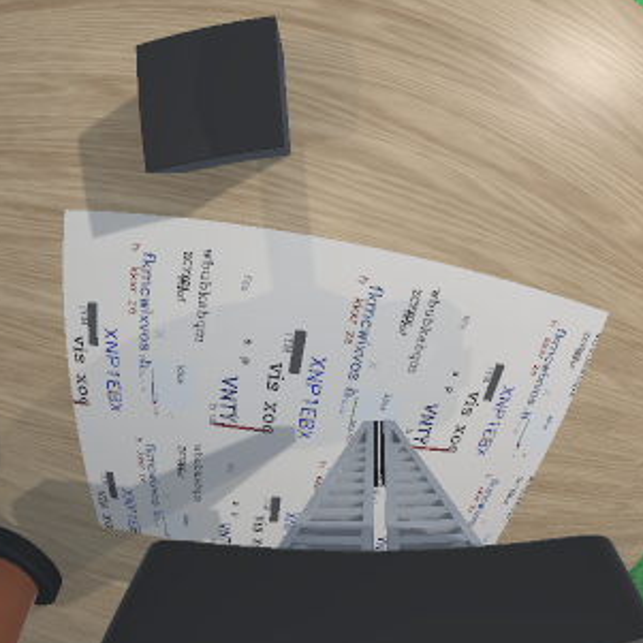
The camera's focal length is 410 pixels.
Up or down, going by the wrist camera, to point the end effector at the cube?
up
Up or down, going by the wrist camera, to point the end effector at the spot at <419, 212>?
up
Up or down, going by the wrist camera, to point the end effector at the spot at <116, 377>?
up
